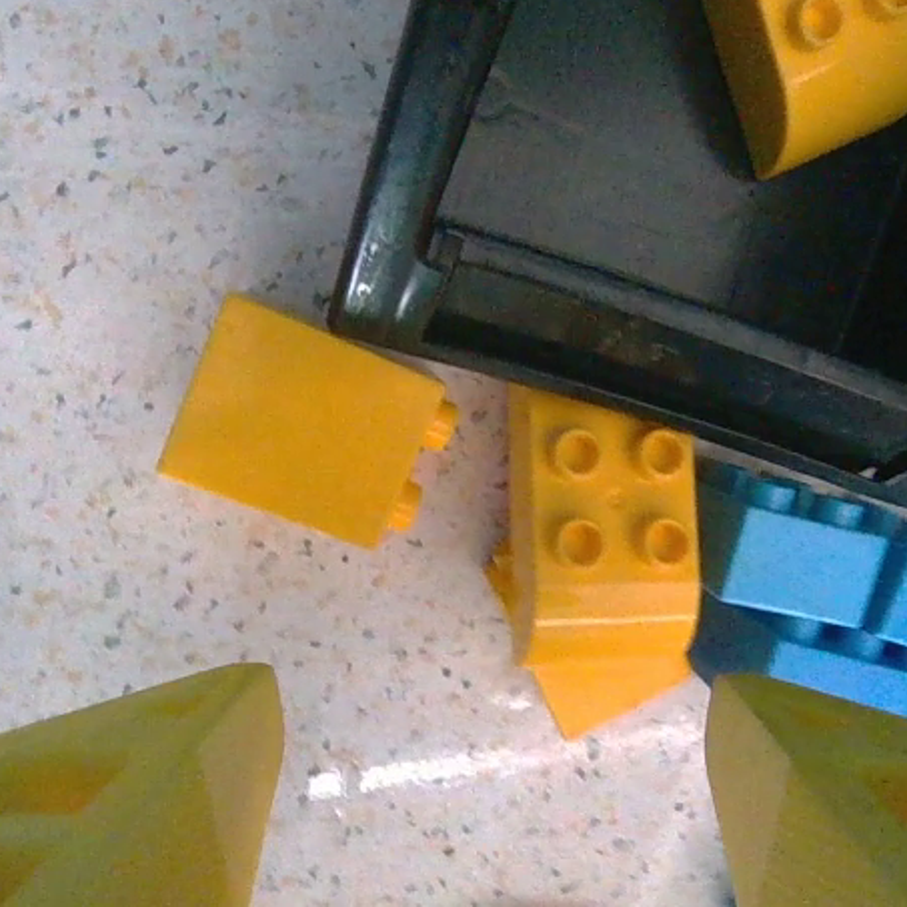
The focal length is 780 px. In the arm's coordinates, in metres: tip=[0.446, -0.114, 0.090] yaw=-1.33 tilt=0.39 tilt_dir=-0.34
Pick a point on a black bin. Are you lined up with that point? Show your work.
Black bin: at (643, 337)
Spot straight below the gripper: (417, 533)
Gap right in the picture ≈ 0.031 m
Gap up in the picture ≈ 0.043 m
Picture right, in the arm's axes = (cos(yaw), sin(yaw)) = (cos(-1.33), sin(-1.33)) = (0.238, -0.971)
Picture up, in the arm's axes = (-sin(yaw), cos(yaw)) = (0.971, 0.238)
Move = gap right × picture right + gap up × picture up = 0.031 × (0.238, -0.971) + 0.043 × (0.971, 0.238) = (0.049, -0.020) m
Target = tip + move = (0.446, -0.114) + (0.049, -0.020) = (0.495, -0.134) m
Length of the move = √(0.049² + (-0.020)²) = 0.053 m
Lined up (within 0.02 m)? 0.053 ≥ 0.02, so no
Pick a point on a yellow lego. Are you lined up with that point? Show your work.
Yellow lego: at (601, 545)
Spot straight below the gripper: (417, 533)
Gap right in the picture ≈ 0.028 m
Gap up in the picture ≈ 0.006 m
Picture right, in the arm's axes = (cos(yaw), sin(yaw)) = (cos(-1.33), sin(-1.33)) = (0.238, -0.971)
Picture up, in the arm's axes = (-sin(yaw), cos(yaw)) = (0.971, 0.238)
Move = gap right × picture right + gap up × picture up = 0.028 × (0.238, -0.971) + 0.006 × (0.971, 0.238) = (0.012, -0.026) m
Target = tip + move = (0.446, -0.114) + (0.012, -0.026) = (0.458, -0.140) m
Length of the move = √(0.012² + (-0.026)²) = 0.029 m
Lined up (within 0.02 m)? 0.029 ≥ 0.02, so no
